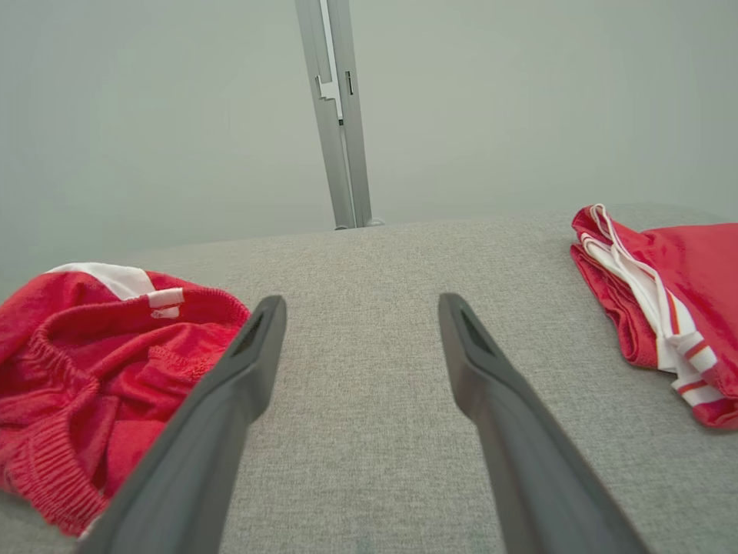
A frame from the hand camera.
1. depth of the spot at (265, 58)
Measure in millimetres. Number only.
598
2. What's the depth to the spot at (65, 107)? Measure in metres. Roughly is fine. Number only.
0.64
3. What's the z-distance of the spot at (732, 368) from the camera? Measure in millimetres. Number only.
193
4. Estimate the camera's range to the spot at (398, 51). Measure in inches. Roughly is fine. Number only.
23
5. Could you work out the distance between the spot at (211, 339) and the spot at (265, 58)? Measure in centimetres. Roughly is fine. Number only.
54
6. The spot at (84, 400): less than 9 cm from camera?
no
